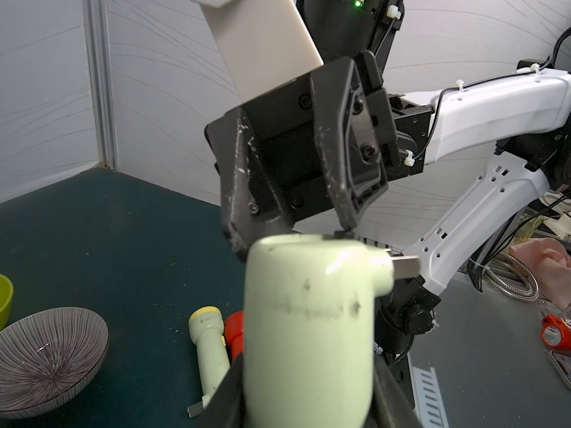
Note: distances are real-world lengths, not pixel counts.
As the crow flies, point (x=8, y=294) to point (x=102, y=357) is 0.16 m.
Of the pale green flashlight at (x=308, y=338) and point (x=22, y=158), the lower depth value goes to the pale green flashlight at (x=308, y=338).
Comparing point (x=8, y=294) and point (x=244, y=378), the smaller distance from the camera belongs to point (x=244, y=378).
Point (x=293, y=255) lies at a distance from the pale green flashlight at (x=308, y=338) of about 0.02 m.
